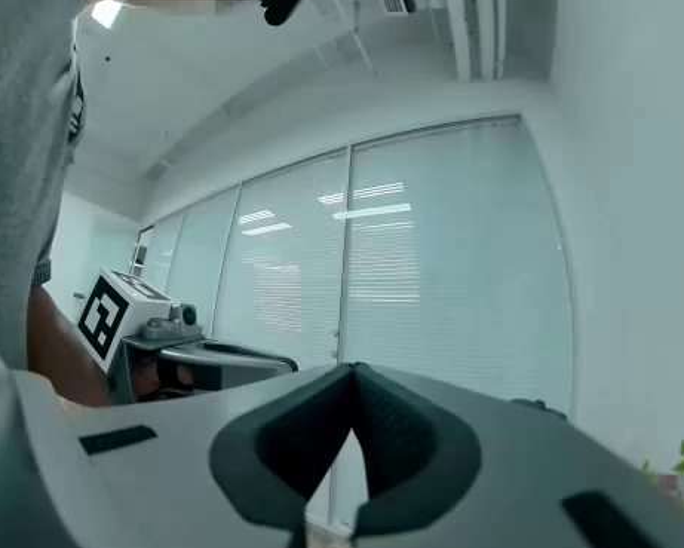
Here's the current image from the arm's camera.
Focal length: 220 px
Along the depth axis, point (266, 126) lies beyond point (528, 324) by 45 in.
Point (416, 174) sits 43 in from the camera.
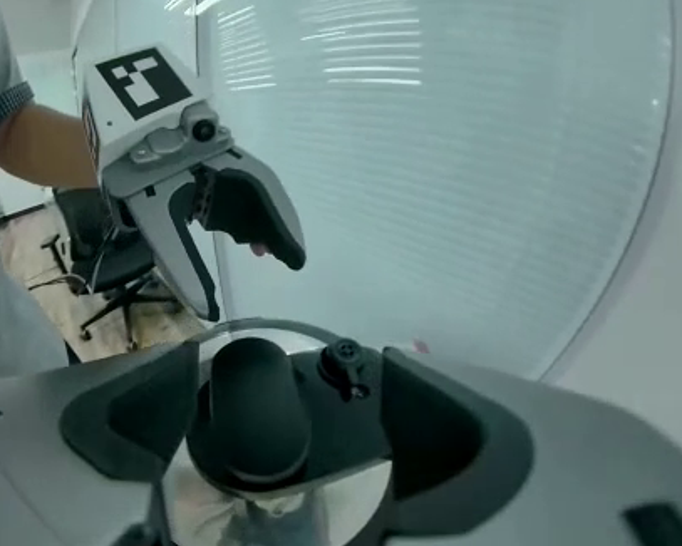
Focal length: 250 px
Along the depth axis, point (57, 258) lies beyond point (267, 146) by 13 in.
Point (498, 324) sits 19 in from the camera.
